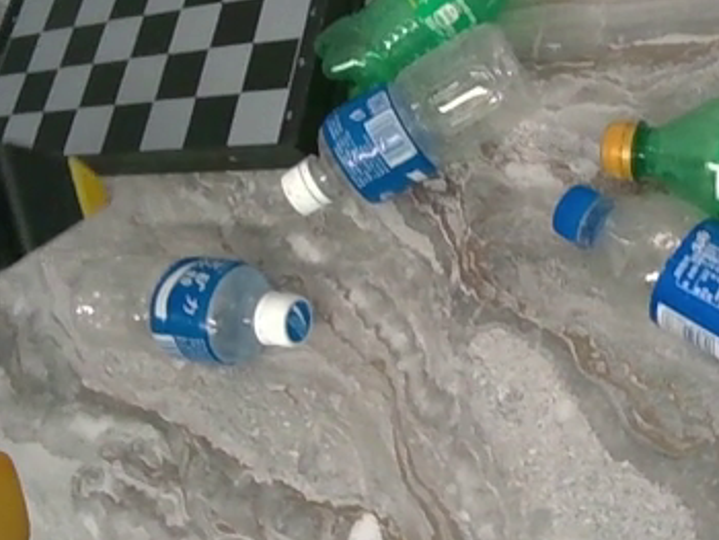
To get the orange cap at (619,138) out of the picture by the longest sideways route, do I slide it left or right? left
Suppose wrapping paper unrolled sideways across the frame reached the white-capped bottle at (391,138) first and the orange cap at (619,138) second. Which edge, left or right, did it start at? left
